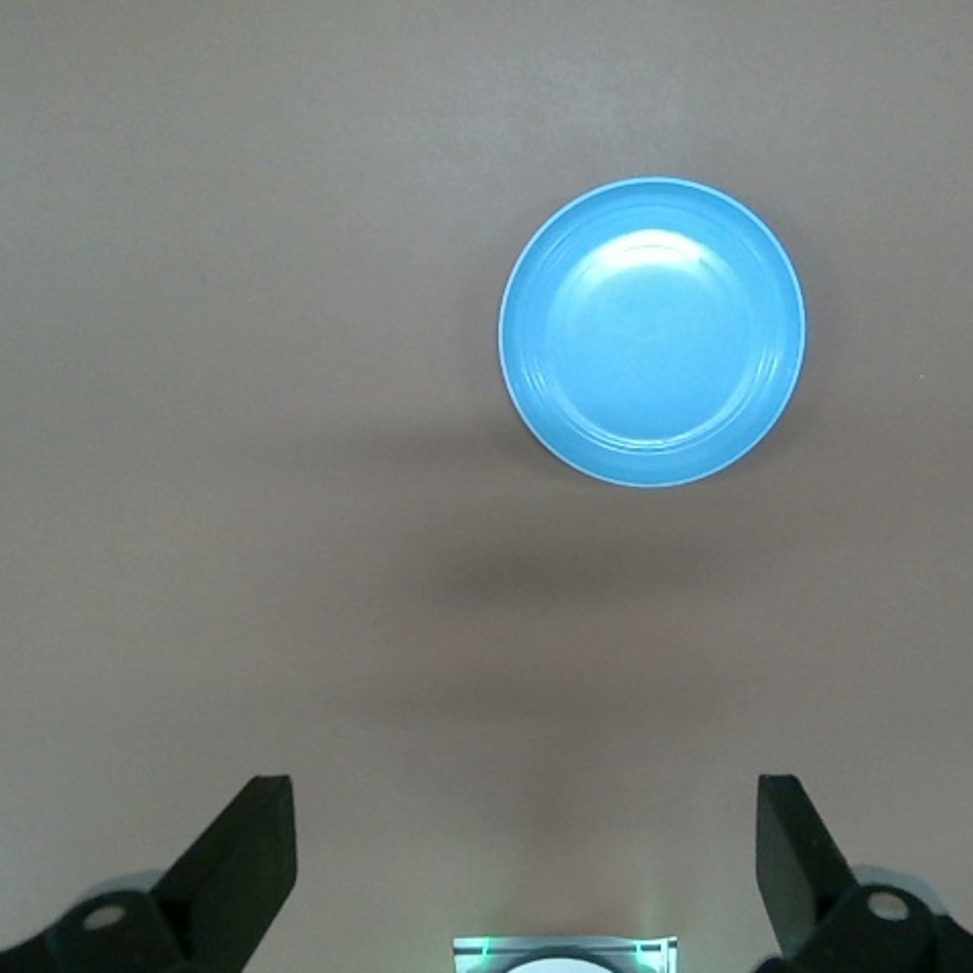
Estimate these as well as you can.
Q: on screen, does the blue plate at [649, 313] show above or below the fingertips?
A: above
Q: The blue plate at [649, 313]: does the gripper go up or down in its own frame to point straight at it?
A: up
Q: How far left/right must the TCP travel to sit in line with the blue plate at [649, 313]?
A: right by 5.7 centimetres
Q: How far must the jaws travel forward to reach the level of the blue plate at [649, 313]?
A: 37.0 centimetres
